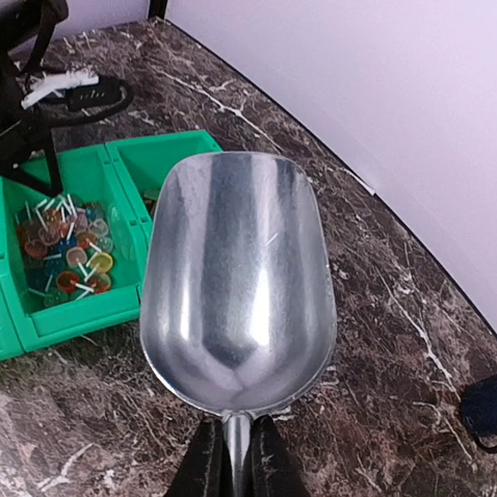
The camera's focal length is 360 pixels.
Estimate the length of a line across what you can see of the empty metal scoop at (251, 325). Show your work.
Real span ≈ 6.0 cm
Opposite edges: (139, 325), (336, 325)
Span in pixels = 336 - 139 = 197 px
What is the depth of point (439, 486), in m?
0.333
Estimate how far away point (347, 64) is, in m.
0.493
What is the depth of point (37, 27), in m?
0.210
